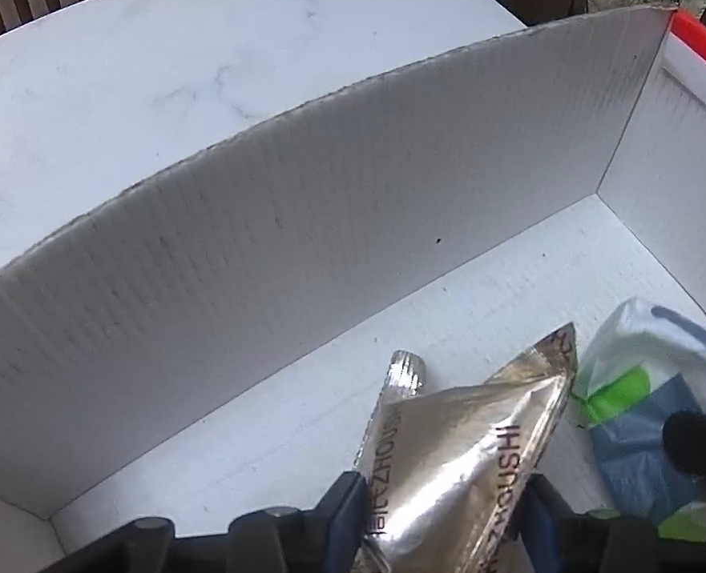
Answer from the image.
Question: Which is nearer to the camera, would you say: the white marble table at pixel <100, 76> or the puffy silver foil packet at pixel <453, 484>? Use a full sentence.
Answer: Between the white marble table at pixel <100, 76> and the puffy silver foil packet at pixel <453, 484>, the one more in the foreground is the puffy silver foil packet.

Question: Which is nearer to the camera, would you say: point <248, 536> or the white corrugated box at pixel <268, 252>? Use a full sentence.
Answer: Between point <248, 536> and the white corrugated box at pixel <268, 252>, the one more in the foreground is point <248, 536>.

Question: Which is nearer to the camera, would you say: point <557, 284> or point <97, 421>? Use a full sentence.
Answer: Between point <557, 284> and point <97, 421>, the one more in the foreground is point <97, 421>.

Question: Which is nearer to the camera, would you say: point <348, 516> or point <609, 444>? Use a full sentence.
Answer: Between point <348, 516> and point <609, 444>, the one more in the foreground is point <348, 516>.

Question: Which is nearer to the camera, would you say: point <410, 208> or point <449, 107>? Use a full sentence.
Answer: Between point <410, 208> and point <449, 107>, the one more in the foreground is point <449, 107>.

